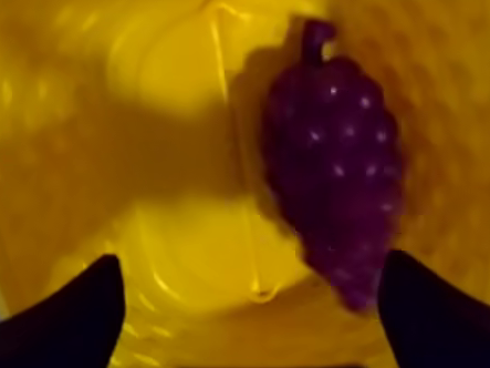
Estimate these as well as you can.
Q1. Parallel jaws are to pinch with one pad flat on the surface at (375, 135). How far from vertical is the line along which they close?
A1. ~26 deg.

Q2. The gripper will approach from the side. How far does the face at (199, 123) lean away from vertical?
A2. ~89 deg.

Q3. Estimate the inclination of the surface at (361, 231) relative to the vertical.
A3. ~82 deg.

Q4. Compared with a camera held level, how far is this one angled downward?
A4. ~72 deg.

